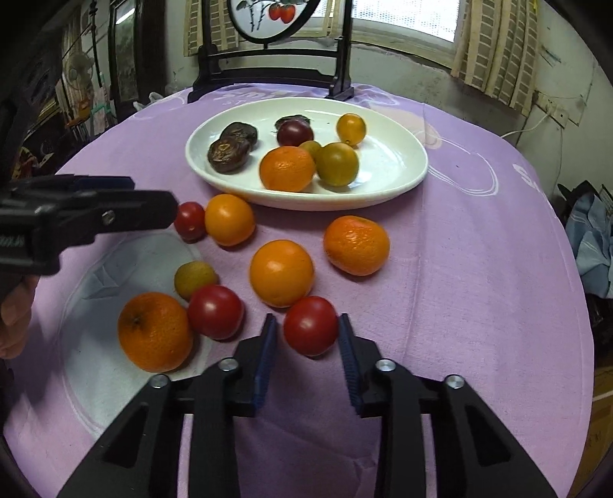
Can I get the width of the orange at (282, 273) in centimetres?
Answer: Probably around 3.6cm.
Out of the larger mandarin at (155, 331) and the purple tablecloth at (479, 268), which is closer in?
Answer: The larger mandarin is the nearer one.
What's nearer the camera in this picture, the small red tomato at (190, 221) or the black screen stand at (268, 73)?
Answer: Should be the small red tomato.
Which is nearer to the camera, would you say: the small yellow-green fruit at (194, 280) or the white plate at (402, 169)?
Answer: The small yellow-green fruit is closest.
